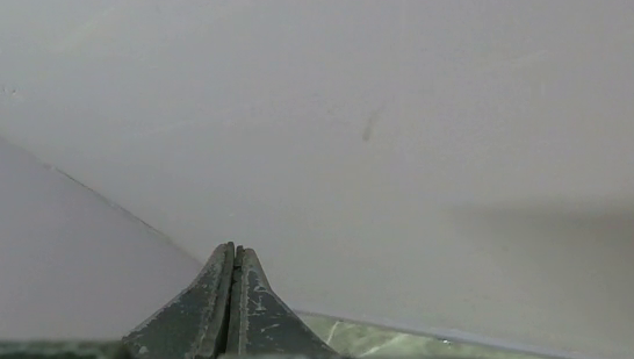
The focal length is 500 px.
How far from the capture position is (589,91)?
14.6cm

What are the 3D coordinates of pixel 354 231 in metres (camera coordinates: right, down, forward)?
(0.021, 0.030, 0.289)

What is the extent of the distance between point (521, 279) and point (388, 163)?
10.2cm

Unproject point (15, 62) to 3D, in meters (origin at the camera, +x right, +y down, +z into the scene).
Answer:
(-0.163, -0.064, 0.256)

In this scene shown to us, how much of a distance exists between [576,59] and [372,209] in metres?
0.134

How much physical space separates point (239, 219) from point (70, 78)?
14.5cm

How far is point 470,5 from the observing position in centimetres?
13.5

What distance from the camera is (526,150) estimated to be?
17.6cm

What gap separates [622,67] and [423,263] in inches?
6.79

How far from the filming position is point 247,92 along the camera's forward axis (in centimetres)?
20.6

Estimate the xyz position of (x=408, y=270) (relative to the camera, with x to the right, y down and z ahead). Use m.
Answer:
(0.054, 0.055, 0.307)

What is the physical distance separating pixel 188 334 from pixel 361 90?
121 millimetres

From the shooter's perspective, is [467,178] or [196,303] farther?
[467,178]

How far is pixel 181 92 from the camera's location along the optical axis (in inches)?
8.84

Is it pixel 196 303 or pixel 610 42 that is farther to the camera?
pixel 610 42

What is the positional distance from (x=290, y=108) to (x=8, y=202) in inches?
11.78

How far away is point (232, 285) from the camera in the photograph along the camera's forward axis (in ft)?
0.345

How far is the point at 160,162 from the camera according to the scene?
1.010ft

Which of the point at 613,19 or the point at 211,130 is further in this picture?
the point at 211,130

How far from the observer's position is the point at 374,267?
0.323m

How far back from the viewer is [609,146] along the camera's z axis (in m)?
0.162

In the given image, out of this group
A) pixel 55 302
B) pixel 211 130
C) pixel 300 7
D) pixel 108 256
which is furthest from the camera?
pixel 108 256

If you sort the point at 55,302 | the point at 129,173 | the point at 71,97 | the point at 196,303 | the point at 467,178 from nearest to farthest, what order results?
the point at 196,303 → the point at 467,178 → the point at 71,97 → the point at 129,173 → the point at 55,302
